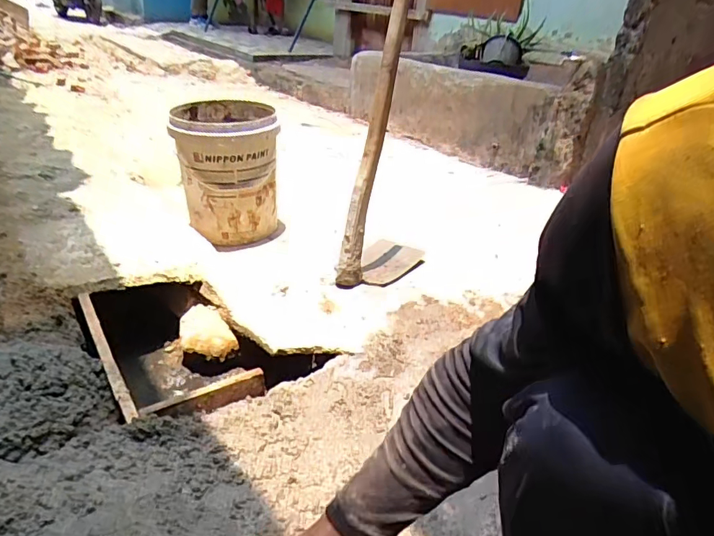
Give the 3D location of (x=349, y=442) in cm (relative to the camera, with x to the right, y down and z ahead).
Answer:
(-1.3, 28.4, 78.0)

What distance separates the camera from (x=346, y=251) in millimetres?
1188

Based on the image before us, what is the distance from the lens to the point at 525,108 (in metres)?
2.38

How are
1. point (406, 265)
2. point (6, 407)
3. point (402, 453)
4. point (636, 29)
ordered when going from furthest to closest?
point (636, 29) → point (406, 265) → point (6, 407) → point (402, 453)

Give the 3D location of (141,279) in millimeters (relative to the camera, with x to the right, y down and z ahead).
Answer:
(-485, 26, 1080)

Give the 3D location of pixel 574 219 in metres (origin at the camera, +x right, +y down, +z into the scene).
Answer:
(0.116, -0.026, 0.256)

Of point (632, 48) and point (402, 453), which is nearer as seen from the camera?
point (402, 453)

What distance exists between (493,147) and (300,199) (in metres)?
1.20

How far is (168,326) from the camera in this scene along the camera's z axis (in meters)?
1.18

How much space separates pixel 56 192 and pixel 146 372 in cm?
64.8

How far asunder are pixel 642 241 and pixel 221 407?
0.76 metres

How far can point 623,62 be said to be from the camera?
76.20 inches

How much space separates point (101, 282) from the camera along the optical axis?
1.02 metres

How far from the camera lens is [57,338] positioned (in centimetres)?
89.6

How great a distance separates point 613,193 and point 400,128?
106.07 inches

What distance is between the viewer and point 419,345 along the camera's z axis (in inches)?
40.45

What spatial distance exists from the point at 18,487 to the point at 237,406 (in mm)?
322

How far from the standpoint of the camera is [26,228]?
1170 millimetres

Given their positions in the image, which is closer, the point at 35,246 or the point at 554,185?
the point at 35,246

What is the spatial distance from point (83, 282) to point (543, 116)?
1.98m

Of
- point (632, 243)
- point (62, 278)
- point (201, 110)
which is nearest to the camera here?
point (632, 243)

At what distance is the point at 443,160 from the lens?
2550 mm
